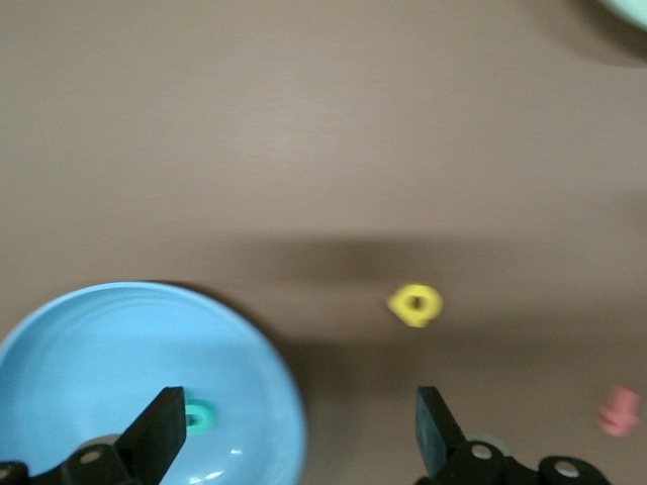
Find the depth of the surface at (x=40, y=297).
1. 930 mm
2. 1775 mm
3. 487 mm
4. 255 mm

4

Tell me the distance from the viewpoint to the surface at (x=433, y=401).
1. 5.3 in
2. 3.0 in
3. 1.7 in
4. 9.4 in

1

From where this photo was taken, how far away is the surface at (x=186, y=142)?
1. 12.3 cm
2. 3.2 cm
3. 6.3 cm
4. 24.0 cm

4

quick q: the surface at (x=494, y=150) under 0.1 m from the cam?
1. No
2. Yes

1

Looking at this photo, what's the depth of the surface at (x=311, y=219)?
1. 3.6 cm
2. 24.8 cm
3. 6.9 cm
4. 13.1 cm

2

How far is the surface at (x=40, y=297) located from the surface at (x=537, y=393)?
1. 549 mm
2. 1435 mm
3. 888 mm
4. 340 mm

4

